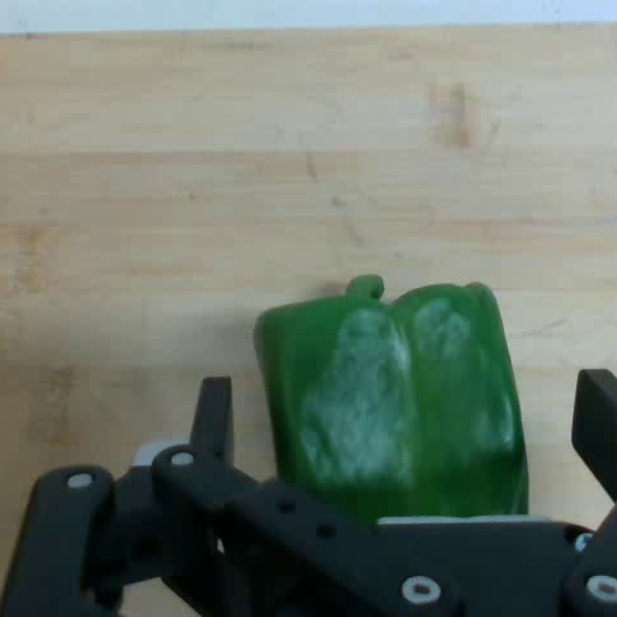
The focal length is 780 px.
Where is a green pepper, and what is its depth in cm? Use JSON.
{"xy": [397, 400], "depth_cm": 18.2}
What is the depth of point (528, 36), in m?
0.263
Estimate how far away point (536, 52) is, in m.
0.262
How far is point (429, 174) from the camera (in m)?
0.255
